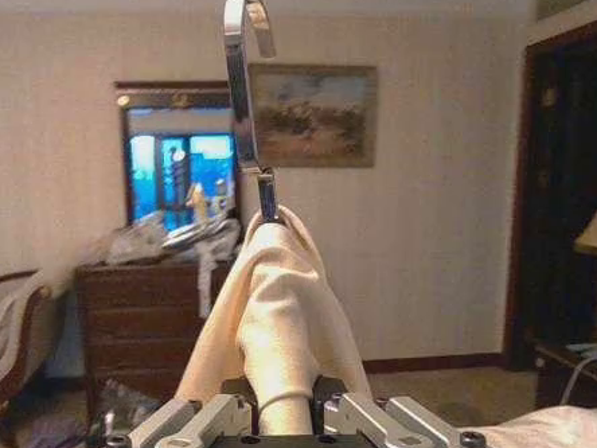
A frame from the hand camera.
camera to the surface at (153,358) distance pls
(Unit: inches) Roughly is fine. 112 in
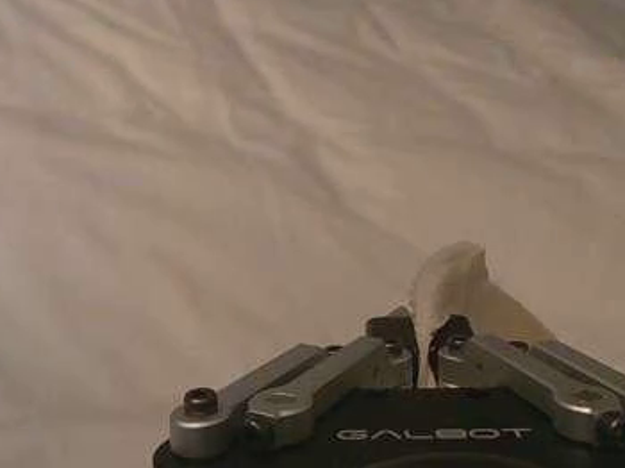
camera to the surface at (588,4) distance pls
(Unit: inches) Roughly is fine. 59 in
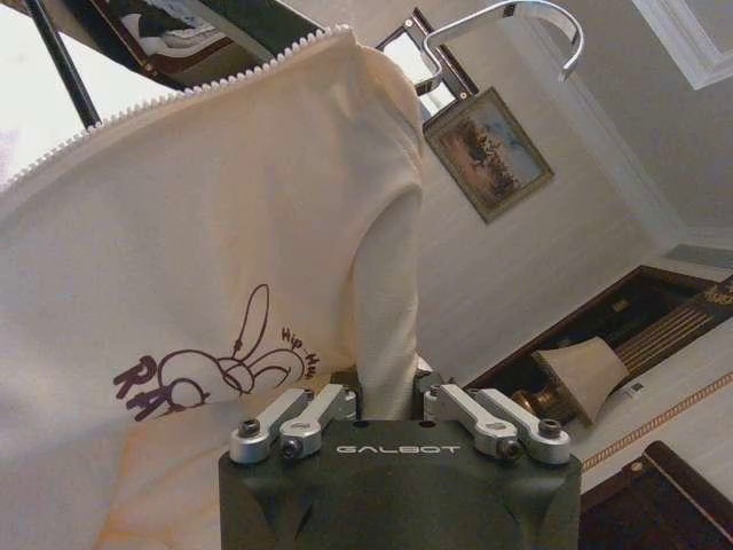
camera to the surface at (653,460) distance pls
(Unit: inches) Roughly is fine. 69 in
